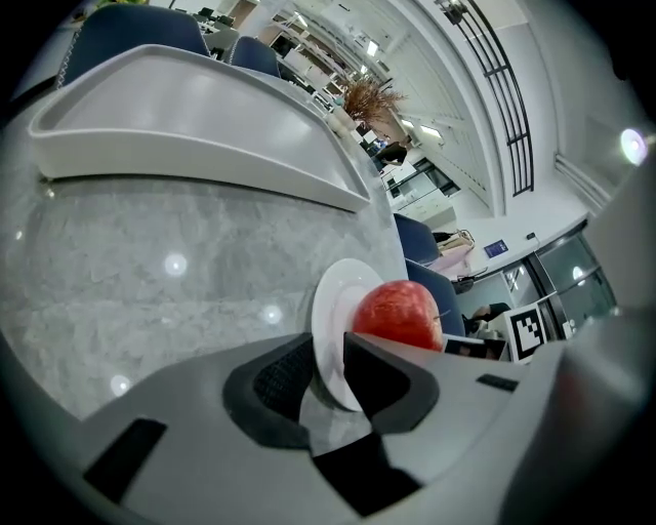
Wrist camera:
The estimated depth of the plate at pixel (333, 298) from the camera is 0.14 meters.
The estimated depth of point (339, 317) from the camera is 0.14 meters.
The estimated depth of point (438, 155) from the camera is 3.70 meters.
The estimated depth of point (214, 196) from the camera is 0.09 meters.
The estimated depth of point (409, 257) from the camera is 0.69 meters.
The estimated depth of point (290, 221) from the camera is 0.14 meters.
